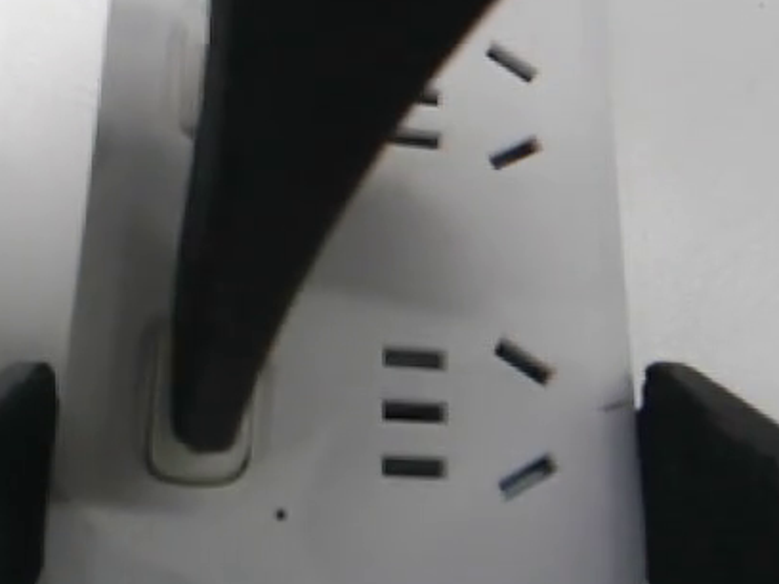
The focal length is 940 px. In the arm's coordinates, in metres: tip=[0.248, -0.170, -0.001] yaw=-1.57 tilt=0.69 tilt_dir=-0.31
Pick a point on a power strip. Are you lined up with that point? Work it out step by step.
Power strip: pixel (419, 548)
Where the gripper would land, going straight down: (355, 469)
Error right in the image ≈ 0.005 m
Error up in the image ≈ -0.009 m
Image right, in the arm's axes = (cos(yaw), sin(yaw)) = (cos(-1.57), sin(-1.57)) = (0.001, -1.000)
Image up, in the arm's axes = (-sin(yaw), cos(yaw)) = (1.000, 0.001)
Move = error right · image right + error up · image up = 0.005 · (0.001, -1.000) + (-0.009) · (1.000, 0.001) = (-0.009, -0.005) m
Target = tip + move = (0.248, -0.170) + (-0.009, -0.005) = (0.239, -0.175) m
Distance to move = √((-0.009)² + (-0.005)²) = 0.010 m
Lined up (within 0.02 m)? 0.010 < 0.02, so yes
